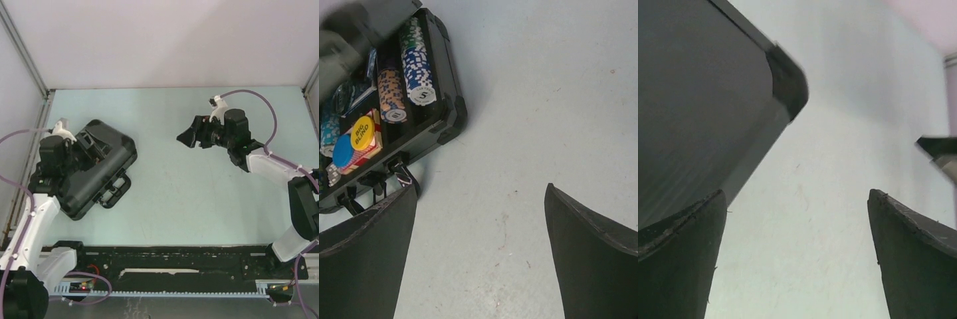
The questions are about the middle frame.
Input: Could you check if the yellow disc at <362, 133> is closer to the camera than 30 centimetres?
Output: no
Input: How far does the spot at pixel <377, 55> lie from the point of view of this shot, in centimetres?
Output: about 43.2 centimetres
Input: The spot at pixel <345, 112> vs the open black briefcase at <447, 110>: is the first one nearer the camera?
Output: no
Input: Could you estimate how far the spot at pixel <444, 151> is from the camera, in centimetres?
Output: about 39.8 centimetres
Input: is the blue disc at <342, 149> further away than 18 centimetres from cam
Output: yes
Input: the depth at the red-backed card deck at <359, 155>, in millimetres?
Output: about 411 millimetres
